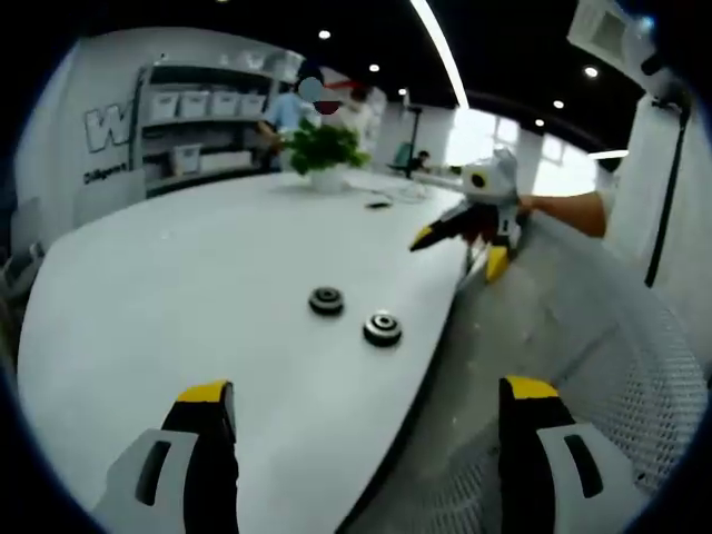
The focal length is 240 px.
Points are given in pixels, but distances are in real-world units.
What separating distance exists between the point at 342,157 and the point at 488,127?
4.908 metres

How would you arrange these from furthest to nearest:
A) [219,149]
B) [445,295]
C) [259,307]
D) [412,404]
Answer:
[219,149]
[445,295]
[259,307]
[412,404]

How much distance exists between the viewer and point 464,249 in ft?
1.856

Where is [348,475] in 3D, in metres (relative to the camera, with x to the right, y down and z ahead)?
(-0.010, 0.146, 0.125)

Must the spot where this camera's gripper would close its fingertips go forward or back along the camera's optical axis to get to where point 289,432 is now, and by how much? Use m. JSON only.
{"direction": "forward", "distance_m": 0.033}

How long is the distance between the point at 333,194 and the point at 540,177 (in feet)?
16.461

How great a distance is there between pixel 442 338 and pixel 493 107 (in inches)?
223.07

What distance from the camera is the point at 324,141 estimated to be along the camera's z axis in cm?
79.6

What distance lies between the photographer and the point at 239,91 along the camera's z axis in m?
1.809

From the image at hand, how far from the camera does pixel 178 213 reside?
543 millimetres

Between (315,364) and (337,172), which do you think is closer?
(315,364)

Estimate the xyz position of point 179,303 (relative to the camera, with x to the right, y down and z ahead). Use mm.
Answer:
(-241, 39, 243)

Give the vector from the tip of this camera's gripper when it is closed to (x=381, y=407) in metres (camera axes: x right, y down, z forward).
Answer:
(0.013, 0.058, 0.067)

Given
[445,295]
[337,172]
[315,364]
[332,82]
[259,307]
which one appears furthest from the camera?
[332,82]

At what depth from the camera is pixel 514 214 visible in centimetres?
30.3

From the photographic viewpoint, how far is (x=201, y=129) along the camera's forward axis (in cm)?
178.6

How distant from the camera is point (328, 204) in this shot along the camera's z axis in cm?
75.4

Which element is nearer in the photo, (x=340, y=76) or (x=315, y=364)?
(x=315, y=364)

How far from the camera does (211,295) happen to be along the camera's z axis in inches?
10.68

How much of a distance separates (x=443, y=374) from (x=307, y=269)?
249mm

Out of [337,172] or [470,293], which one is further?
[337,172]

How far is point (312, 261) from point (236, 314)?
16.8cm

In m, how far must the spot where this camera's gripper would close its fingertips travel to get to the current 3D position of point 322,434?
0.084

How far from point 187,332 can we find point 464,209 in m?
0.415

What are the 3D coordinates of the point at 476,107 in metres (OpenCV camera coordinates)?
(2.503, -3.641, 3.796)

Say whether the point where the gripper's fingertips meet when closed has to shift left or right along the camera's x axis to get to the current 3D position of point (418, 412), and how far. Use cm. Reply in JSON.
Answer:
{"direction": "right", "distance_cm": 5.3}

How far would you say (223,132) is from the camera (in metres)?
2.043
